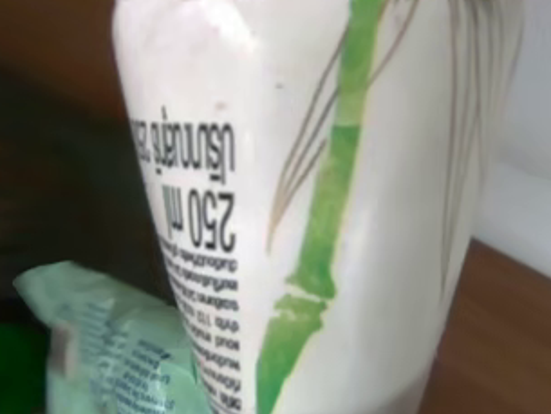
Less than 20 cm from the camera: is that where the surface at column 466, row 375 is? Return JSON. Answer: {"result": false}
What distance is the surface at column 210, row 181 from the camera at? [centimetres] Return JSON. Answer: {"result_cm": 6.3}
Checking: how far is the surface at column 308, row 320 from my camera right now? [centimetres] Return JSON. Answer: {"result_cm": 6.1}
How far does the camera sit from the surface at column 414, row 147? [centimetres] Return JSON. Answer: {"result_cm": 6.0}
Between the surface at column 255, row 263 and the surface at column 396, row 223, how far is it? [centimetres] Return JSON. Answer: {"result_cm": 1.5}
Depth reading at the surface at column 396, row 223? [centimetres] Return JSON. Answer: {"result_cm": 6.0}
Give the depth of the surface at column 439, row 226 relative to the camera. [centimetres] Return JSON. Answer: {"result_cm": 6.4}
